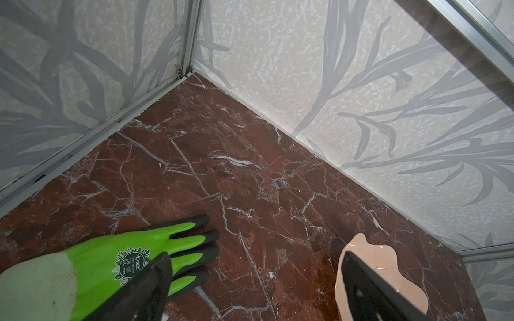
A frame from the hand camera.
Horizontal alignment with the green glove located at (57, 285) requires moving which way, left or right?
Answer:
left
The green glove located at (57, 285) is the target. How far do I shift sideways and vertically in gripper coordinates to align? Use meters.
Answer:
left by 0.221 m, then down by 0.121 m
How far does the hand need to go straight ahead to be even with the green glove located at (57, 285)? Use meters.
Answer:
0.063 m
